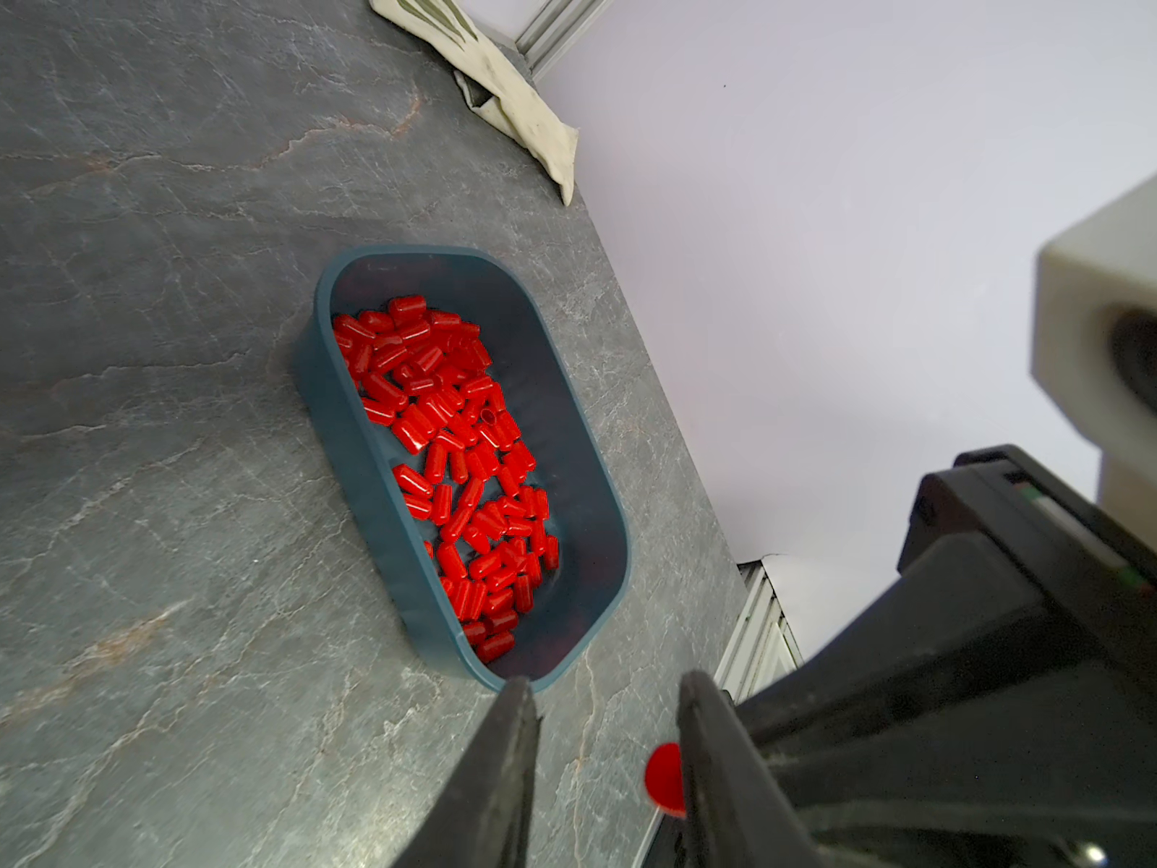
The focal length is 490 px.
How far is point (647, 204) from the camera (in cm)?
63.9
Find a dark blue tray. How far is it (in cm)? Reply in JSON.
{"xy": [459, 278], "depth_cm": 33.7}
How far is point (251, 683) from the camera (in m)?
0.22
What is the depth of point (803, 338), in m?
0.60
